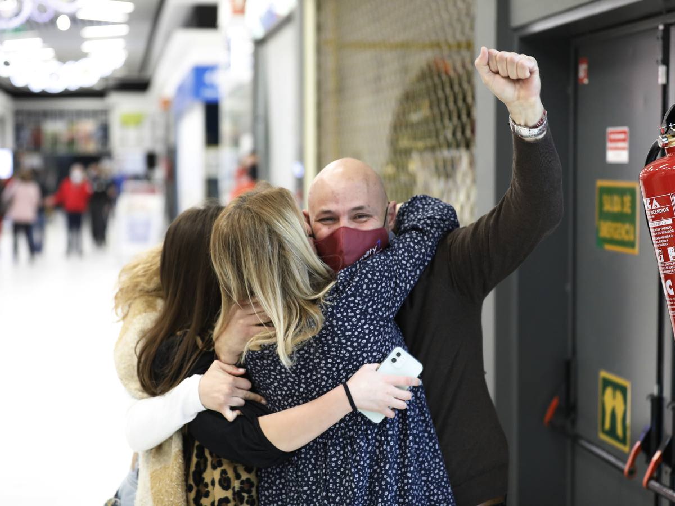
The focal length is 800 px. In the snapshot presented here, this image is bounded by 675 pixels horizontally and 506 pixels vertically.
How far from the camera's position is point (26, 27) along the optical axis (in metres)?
14.1

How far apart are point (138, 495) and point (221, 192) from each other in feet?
44.2

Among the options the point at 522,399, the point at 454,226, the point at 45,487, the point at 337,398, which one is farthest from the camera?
the point at 45,487

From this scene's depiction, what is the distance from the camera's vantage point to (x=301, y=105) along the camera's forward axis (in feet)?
19.4

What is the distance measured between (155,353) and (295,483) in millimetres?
485

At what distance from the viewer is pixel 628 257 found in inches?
106

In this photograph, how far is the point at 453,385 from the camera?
6.04ft

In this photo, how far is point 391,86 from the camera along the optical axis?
15.0ft

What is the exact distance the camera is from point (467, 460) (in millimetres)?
1832

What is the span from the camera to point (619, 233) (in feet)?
8.96

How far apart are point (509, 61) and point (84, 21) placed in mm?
15150

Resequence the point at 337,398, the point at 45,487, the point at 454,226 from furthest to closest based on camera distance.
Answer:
the point at 45,487 → the point at 454,226 → the point at 337,398

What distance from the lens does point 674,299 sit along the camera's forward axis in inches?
62.3

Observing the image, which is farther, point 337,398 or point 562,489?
point 562,489

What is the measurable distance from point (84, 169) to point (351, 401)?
33.7m

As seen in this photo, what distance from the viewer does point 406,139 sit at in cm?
433

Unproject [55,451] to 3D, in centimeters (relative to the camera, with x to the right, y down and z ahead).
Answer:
(-161, 113, 453)

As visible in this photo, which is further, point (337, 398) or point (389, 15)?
point (389, 15)

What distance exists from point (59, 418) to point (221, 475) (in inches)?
141

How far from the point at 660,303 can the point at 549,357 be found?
0.63m

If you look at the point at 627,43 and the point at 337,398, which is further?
the point at 627,43

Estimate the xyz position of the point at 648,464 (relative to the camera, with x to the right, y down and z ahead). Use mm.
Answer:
(1013, 689, 2601)

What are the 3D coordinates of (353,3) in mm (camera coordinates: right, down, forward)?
(104, -1618, 5157)
